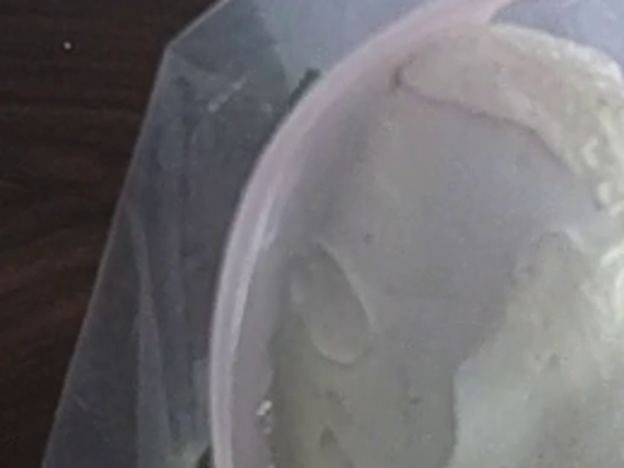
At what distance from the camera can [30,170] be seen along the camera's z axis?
0.344 m

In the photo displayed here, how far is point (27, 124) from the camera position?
352 millimetres

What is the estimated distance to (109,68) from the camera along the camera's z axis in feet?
1.362

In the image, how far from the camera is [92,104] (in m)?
0.395

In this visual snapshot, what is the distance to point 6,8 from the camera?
36.4cm

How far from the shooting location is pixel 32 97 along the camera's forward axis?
1.181 ft
